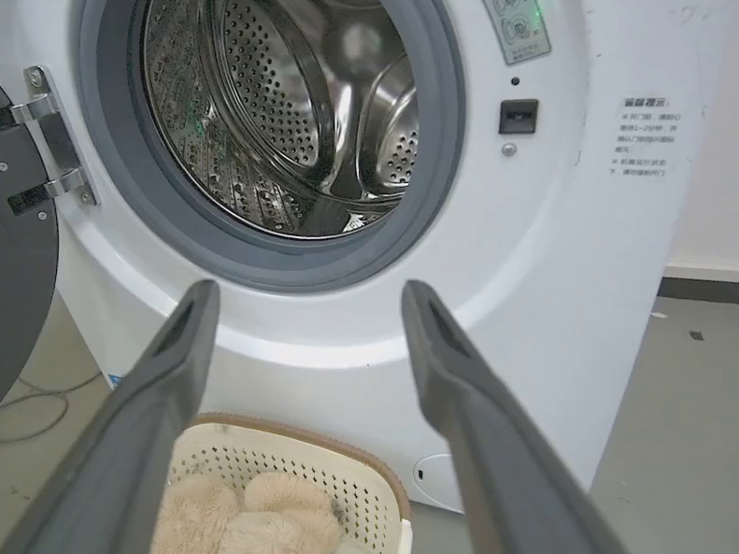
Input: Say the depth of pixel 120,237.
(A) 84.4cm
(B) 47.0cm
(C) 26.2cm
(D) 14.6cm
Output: B
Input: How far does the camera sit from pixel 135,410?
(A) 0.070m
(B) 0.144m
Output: A
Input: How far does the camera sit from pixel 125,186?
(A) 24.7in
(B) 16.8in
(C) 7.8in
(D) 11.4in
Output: B
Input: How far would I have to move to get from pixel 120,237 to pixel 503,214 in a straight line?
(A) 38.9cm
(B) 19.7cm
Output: A
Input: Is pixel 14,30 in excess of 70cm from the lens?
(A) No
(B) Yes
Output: A
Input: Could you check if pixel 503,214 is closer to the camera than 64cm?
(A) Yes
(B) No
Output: A
